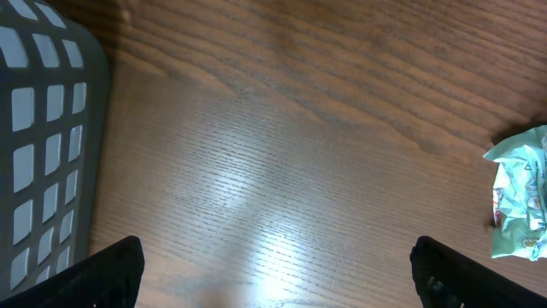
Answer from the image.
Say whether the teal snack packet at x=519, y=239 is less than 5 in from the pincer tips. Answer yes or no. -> no
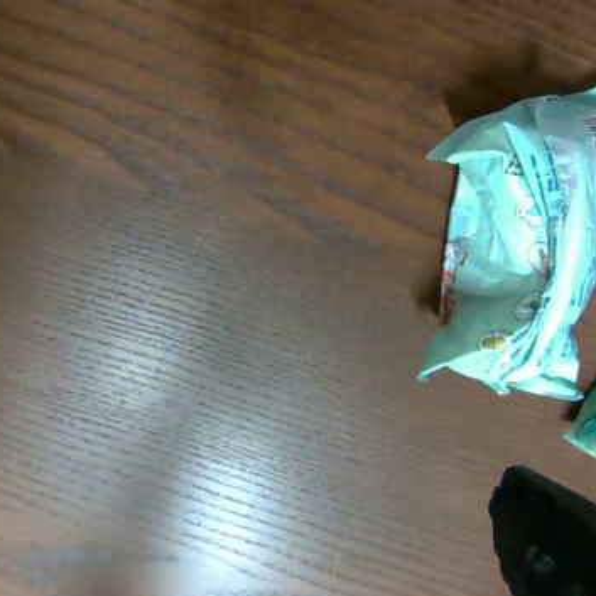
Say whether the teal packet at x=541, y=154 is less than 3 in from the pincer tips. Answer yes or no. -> no
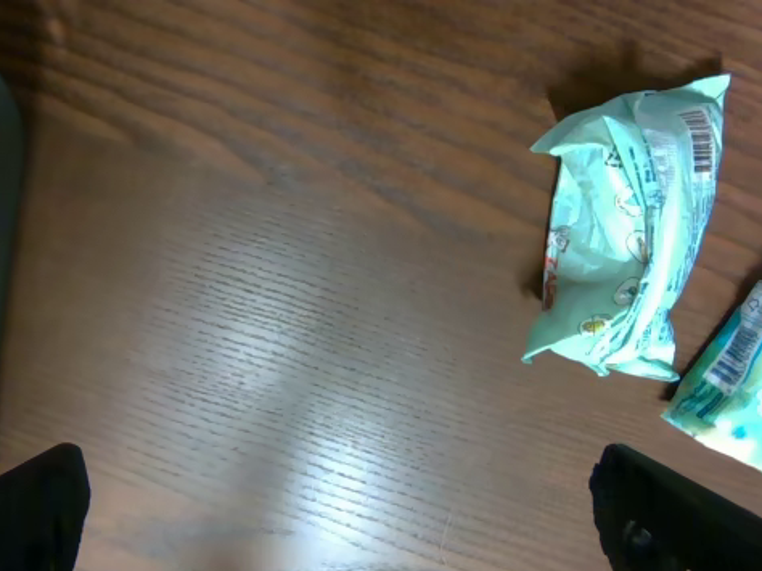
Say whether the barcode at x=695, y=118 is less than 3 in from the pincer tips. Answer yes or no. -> no
